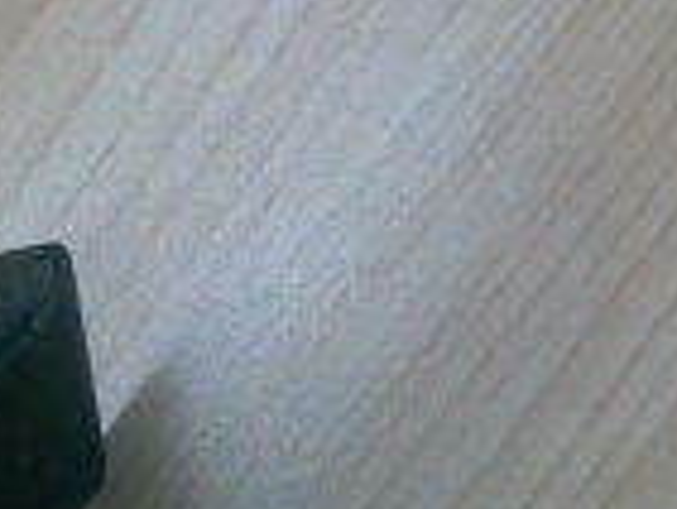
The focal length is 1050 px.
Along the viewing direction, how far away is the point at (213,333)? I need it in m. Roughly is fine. around 0.10 m
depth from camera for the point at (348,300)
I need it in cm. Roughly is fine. around 10 cm
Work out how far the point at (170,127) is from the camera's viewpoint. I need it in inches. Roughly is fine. around 5 in
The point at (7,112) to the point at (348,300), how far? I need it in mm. around 44 mm
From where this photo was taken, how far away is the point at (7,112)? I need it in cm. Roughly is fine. around 12 cm
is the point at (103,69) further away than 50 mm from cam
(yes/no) yes
